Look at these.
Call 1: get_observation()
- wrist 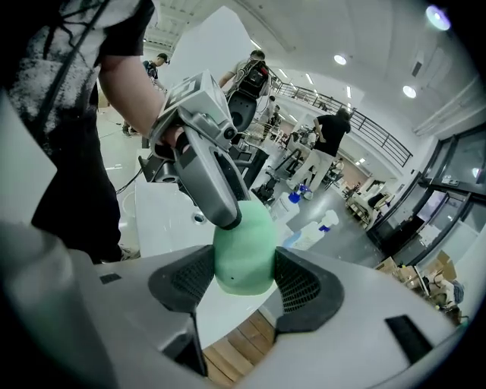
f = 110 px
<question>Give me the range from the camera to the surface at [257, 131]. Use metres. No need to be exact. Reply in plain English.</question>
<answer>About 1.9 m.</answer>
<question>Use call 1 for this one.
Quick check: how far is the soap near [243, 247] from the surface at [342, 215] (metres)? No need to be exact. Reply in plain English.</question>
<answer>Looks like 3.4 m.</answer>
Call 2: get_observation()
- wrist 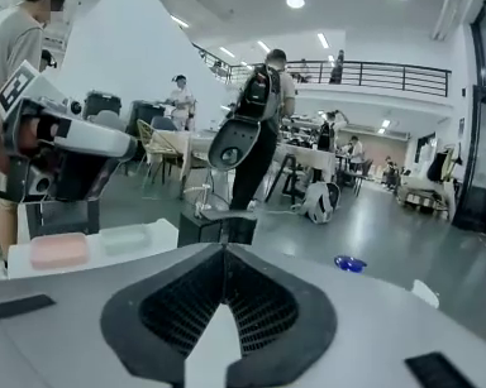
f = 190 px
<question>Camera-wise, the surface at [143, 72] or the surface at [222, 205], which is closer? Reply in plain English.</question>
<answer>Looks like the surface at [222, 205].</answer>
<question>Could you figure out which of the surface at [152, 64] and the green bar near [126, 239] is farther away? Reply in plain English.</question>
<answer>The surface at [152, 64].</answer>
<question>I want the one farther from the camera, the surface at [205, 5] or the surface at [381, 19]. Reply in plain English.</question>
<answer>Looks like the surface at [205, 5].</answer>
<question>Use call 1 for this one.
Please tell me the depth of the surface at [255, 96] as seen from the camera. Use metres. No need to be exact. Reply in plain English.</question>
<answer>Roughly 1.0 m from the viewpoint.</answer>
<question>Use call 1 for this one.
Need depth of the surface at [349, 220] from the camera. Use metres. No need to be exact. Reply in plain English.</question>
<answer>Looks like 2.3 m.</answer>
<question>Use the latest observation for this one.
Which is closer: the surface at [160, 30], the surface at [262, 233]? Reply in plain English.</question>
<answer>The surface at [262, 233] is in front.</answer>
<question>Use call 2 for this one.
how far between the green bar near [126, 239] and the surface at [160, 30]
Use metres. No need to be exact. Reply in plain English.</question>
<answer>Around 4.3 m.</answer>
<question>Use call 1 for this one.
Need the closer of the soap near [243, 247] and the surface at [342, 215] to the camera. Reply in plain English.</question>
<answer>The soap near [243, 247] is closest.</answer>
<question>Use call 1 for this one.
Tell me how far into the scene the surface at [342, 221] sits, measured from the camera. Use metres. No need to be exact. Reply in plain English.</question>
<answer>2.1 m, roughly.</answer>
